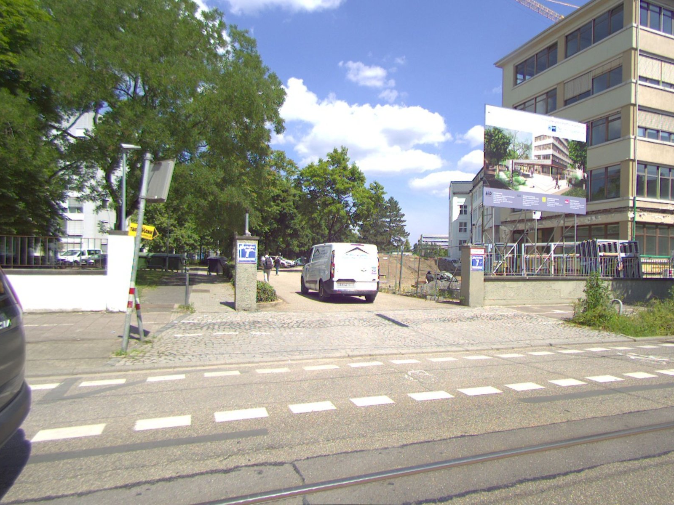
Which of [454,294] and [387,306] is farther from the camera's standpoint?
[454,294]

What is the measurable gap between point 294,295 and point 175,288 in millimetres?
4376

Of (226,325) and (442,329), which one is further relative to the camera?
(442,329)

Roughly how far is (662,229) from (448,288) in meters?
33.3

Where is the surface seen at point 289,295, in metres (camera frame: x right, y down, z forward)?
(-1.69, 1.47, 14.71)

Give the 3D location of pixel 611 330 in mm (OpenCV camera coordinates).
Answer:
(6719, 1830, 9976)

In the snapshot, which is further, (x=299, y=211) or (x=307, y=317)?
(x=299, y=211)

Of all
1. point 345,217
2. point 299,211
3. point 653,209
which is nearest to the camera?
point 653,209

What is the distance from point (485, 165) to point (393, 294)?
229 inches

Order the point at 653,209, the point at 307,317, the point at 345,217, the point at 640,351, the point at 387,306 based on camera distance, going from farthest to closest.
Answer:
the point at 345,217 → the point at 653,209 → the point at 387,306 → the point at 307,317 → the point at 640,351

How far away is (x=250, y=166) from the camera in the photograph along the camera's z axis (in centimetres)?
2147

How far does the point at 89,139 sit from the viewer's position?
1612 cm

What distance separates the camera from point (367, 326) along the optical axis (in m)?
9.68

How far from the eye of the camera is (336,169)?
4028 centimetres

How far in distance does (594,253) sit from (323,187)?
86.3ft

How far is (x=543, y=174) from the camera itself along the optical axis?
51.2 ft

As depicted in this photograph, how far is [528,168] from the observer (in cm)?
1537

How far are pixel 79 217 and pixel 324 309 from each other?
193 feet

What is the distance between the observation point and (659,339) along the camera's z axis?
28.9 ft

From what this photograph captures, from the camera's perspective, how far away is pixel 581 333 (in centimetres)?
936

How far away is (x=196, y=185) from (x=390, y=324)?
32.9 ft

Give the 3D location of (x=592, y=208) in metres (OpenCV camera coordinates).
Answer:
(19.73, -3.31, 31.57)

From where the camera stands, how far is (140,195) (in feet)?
22.2
